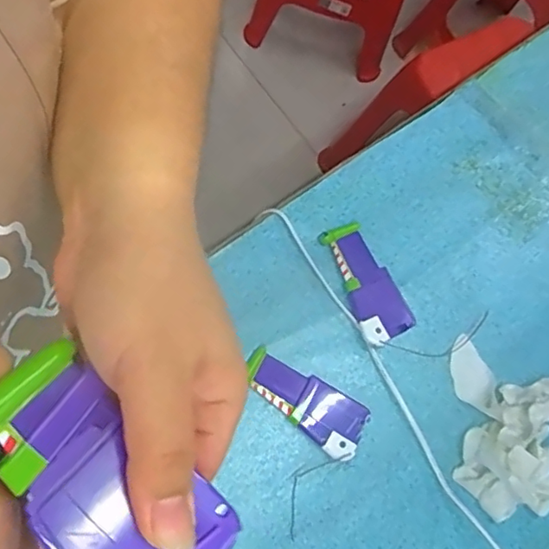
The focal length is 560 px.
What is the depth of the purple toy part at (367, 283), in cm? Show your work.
Opposite edges: (332, 228), (395, 336)
Actual span ≈ 12.0 cm
Span in pixels = √((395 - 332)² + (336 - 228)²) = 125 px
Depth = focal length × actual span / span in pixels = 560 × 12.0 / 125 = 53.8 cm
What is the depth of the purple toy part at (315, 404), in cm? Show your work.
Opposite edges: (247, 367), (360, 437)
Actual span ≈ 11.9 cm
Span in pixels = √((360 - 247)² + (437 - 367)²) = 133 px
Depth = focal length × actual span / span in pixels = 560 × 11.9 / 133 = 50.1 cm
